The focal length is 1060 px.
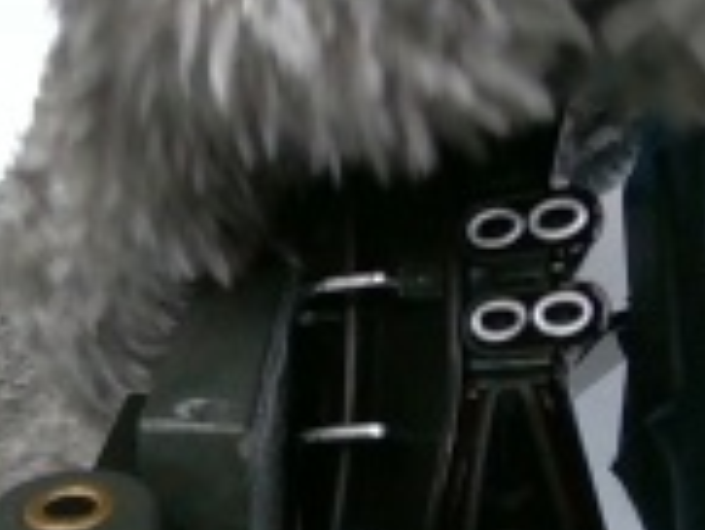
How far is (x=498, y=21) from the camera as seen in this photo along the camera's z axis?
6.3 cm

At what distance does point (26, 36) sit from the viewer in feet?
0.886

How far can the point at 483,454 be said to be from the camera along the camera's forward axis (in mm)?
80

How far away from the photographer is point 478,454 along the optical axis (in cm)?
8.0

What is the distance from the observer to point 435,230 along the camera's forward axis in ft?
0.266

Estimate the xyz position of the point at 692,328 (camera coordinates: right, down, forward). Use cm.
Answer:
(2.5, 0.5, 7.8)

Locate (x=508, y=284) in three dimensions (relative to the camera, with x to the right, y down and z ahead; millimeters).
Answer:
(12, 1, 80)

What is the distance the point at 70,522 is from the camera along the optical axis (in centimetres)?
6.6

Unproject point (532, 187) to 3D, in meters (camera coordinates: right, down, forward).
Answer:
(0.013, -0.006, 0.078)

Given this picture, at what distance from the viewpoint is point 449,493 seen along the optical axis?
81 millimetres

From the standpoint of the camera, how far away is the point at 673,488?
0.267 ft

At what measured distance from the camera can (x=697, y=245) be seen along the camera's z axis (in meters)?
0.077
